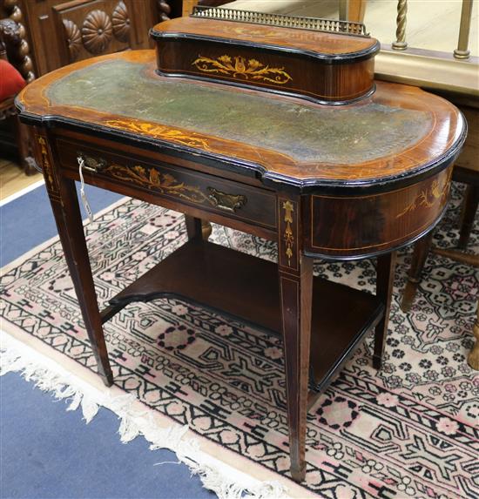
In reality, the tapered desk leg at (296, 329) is 0.2 feet wide.
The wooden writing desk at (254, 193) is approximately 2.8 feet in width.
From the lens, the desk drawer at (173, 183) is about 6.7 feet away.
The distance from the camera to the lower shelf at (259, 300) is 8.0 feet.
